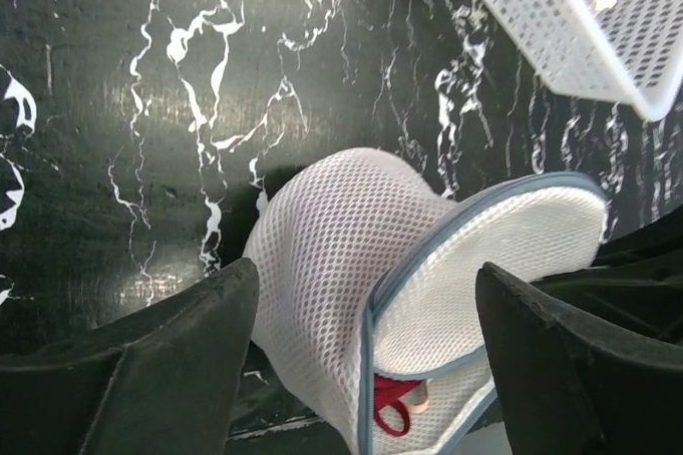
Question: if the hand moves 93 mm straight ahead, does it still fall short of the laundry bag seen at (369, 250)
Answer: No

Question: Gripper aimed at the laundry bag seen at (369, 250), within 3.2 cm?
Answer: No

